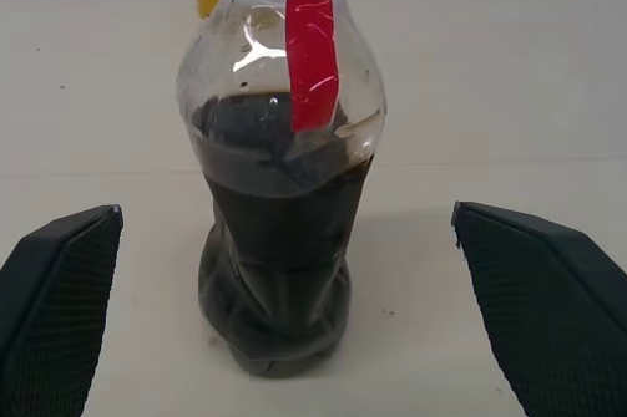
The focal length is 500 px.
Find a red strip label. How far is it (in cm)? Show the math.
Position in the image: (308, 6)
Edge pixels: (287, 50), (335, 47)
Apparent size = √((335 - 287)² + (50 - 47)²) = 48 px
Actual size ≈ 1.1 cm
Distance = focal length × actual size / apparent size = 500 × 1.1 / 48 = 11.5 cm
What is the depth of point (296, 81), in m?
0.112
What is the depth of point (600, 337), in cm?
6.2
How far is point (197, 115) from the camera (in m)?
0.125
